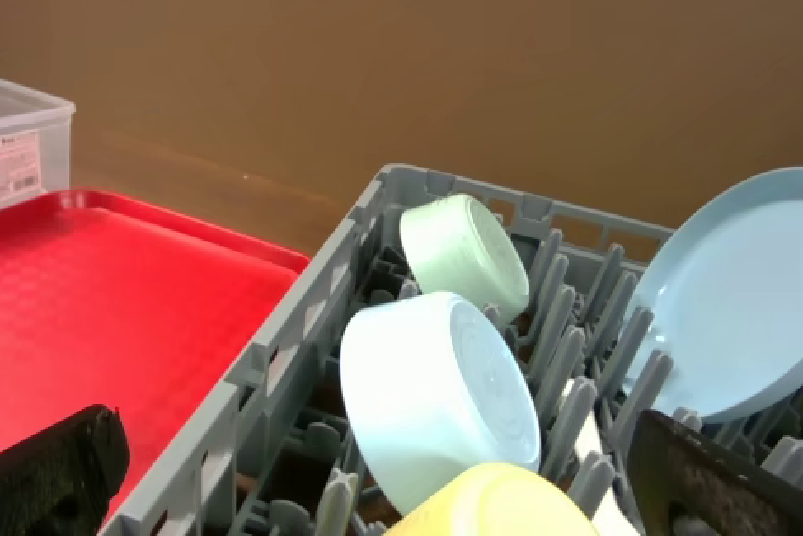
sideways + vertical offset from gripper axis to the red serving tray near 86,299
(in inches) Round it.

9 in left; 6 in down

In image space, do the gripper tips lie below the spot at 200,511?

No

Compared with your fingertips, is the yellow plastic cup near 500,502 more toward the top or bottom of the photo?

Bottom

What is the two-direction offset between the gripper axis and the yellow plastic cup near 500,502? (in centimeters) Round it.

4 cm right; 7 cm down

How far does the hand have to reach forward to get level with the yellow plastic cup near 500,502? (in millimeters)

39 mm

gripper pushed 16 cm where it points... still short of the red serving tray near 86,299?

Yes

